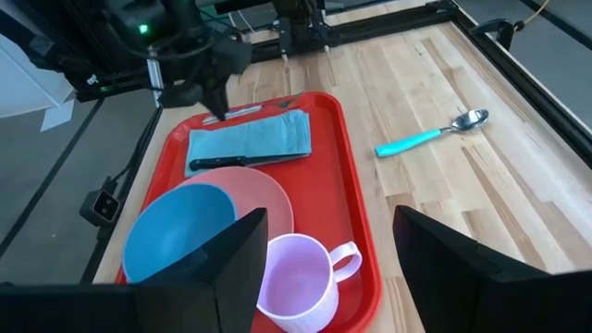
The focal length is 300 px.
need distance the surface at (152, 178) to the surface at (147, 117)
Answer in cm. 22.9 cm
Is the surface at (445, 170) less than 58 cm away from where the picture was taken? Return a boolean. true
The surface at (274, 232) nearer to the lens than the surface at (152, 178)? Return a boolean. true
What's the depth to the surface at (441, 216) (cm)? 39.9 cm
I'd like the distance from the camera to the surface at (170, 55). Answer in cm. 38.2 cm
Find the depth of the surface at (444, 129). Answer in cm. 49.3 cm
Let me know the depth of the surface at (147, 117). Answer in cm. 71.5 cm
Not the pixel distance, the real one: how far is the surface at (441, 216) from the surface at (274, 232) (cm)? 22.8 cm
